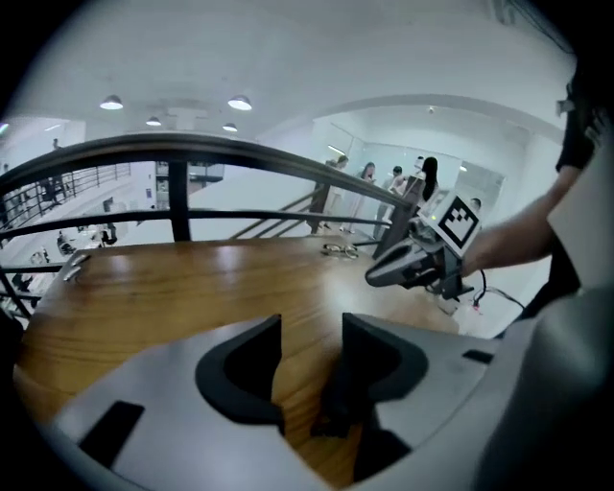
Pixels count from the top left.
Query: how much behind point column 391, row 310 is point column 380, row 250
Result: Approximately 0.98m
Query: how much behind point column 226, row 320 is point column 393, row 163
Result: Approximately 2.72m
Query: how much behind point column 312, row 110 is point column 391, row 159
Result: Approximately 0.53m
